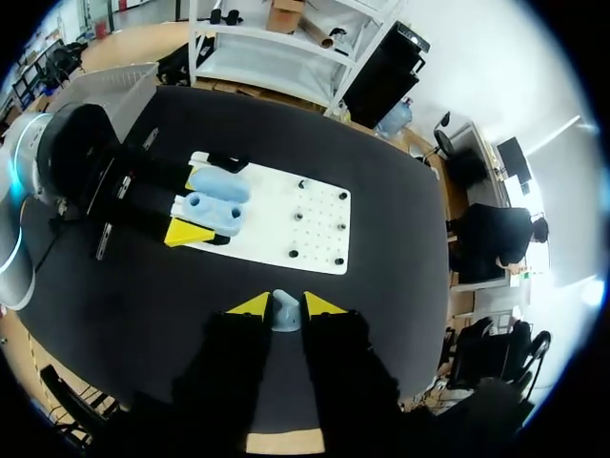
[INFO] point-to-point distance the case at <214, 205>–the white board at <314, 221>: 8 inches
[INFO] line length point <223, 120> to point <347, 215>: 12 inches
[INFO] straight-line distance point <163, 155> to point <377, 197>: 17 inches
[INFO] the white board at <314, 221> depth from viewpoint: 13 inches
[INFO] depth to point <163, 155>: 11 inches
